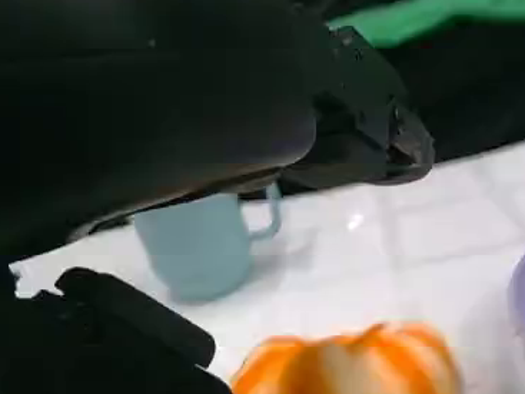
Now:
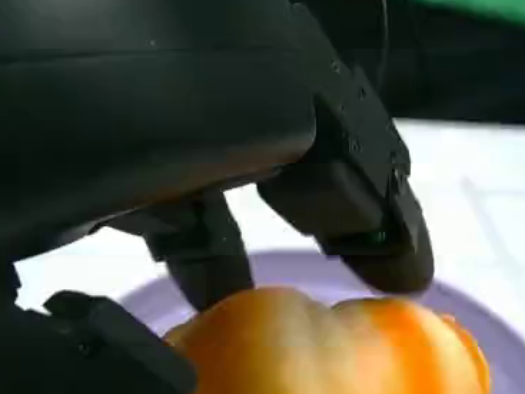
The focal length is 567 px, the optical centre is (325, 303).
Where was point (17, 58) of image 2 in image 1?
on the gripper
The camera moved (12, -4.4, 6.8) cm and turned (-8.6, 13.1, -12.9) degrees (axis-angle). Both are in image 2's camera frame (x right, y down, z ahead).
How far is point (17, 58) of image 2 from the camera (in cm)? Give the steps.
In image 1: it moves with the camera, so can't triangulate
Estimated depth ≈ 5.6 cm
